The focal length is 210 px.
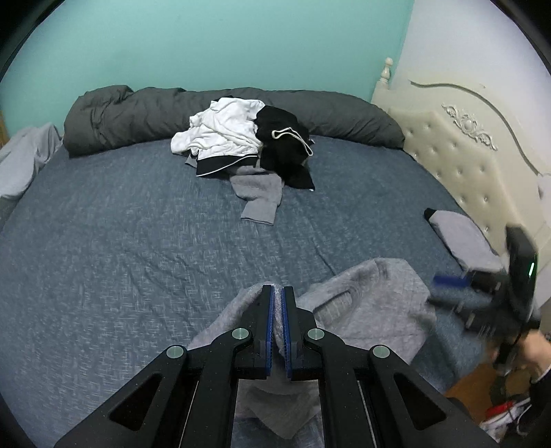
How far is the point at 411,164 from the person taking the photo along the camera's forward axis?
0.961 metres

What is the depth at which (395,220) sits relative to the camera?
0.631m

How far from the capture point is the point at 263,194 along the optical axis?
0.567 m

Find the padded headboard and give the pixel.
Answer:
(465, 152)

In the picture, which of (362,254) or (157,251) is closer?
(157,251)

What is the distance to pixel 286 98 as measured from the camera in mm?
883

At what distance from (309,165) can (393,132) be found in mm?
697

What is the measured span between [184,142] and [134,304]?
579 millimetres

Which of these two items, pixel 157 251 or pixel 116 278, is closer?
pixel 116 278

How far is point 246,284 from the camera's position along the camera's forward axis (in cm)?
39.8

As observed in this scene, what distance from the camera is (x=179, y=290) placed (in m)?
0.359

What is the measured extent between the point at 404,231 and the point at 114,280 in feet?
2.635

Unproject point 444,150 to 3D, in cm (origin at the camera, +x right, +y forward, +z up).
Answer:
(89.9, 80.0, 46.1)

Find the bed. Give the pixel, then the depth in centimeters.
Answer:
[138,241], 40.5 centimeters

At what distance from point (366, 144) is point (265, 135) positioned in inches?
30.42

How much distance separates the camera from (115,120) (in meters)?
0.579

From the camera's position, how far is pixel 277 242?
0.479 metres

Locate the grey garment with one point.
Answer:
(372, 300)

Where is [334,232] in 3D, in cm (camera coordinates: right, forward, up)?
(15.2, 53.6, 0.9)

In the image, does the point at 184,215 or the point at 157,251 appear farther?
the point at 184,215

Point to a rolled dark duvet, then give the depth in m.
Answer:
(344,110), 0.930 m
